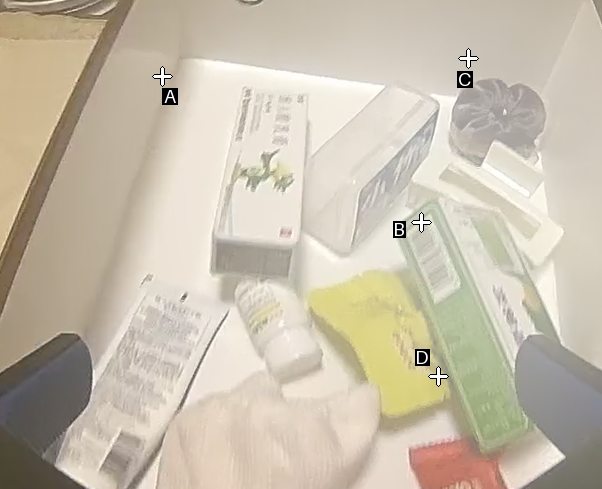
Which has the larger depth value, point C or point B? point C
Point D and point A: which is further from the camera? point A
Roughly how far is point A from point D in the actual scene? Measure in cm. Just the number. 23.0
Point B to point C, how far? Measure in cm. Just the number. 14.3
